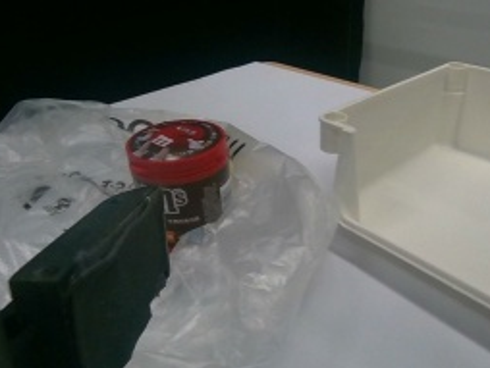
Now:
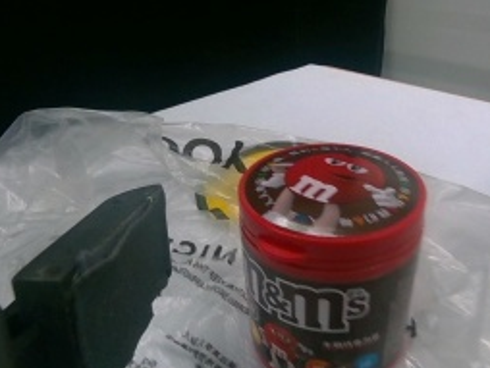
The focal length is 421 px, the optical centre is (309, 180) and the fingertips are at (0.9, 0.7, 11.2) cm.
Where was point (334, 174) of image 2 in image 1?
[176, 134]
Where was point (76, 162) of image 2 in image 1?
[53, 133]
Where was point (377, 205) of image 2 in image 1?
[188, 148]
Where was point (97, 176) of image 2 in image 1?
[71, 145]
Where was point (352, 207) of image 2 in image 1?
[176, 149]
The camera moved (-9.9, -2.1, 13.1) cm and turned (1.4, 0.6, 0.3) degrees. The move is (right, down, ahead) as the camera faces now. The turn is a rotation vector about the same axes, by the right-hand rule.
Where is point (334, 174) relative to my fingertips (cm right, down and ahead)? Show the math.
In image 1: (176, 134)
Lens distortion: small
Corrected for the turn = (176, 134) rotated by (-1.4, -0.6, -0.3) degrees = (171, 145)
Parallax in x = 171 − 334 = -163 px
Pixels from centre = 171 − 309 = -138 px
Depth = (focal length × move right − pixels from centre × move ahead) / parallax = (421 × (-9.9) − (-138) × 13.1) / (-163) = (-4167.9 − (-1807.8)) / (-163) = -2360.1 / (-163) = 14.5 cm
Right of the camera = (x − centre x) × depth / focal length = (334 − 309) × 14.5 / 421 = 0.9 cm
Down from the camera = (y − centre y) × depth / focal length = (174 − 180) × 14.5 / 421 = -0.2 cm
Offset = (right, down, depth) − fingertips = (0.9, -0.2, 14.5) − (0.9, 0.7, 11.2) = (0.0, -0.9, 3.3) cm
If I closed now, would that point be between the fingertips? no
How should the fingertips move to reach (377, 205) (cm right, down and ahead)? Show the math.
In image 1: (188, 148)
Lens distortion: small
Corrected for the turn = (188, 148) rotated by (-1.4, -0.6, -0.3) degrees = (183, 159)
Parallax in x = 183 − 377 = -194 px
Pixels from centre = 183 − 309 = -126 px
Depth = (focal length × move right − pixels from centre × move ahead) / parallax = (421 × (-9.9) − (-126) × 13.1) / (-194) = (-4167.9 − (-1650.6)) / (-194) = -2517.3 / (-194) = 13.0 cm
Right of the camera = (x − centre x) × depth / focal length = (377 − 309) × 13.0 / 421 = 2.1 cm
Down from the camera = (y − centre y) × depth / focal length = (205 − 180) × 13.0 / 421 = 0.8 cm
Offset = (right, down, depth) − fingertips = (2.1, 0.8, 13.0) − (0.9, 0.7, 11.2) = (1.2, 0.1, 1.8) cm
If I closed now, would that point be between the fingertips? no
